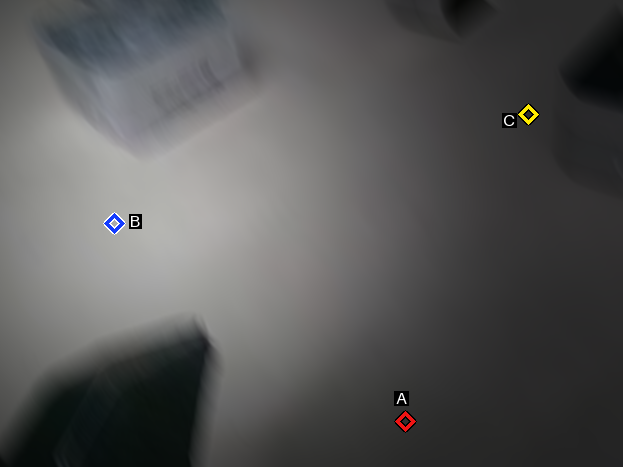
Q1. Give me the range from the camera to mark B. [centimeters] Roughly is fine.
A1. Around 19 centimetres

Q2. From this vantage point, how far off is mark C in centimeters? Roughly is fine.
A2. Around 19 centimetres

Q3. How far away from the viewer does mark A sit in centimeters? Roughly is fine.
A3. Around 13 centimetres

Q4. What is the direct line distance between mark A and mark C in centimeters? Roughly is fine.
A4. Around 10 centimetres

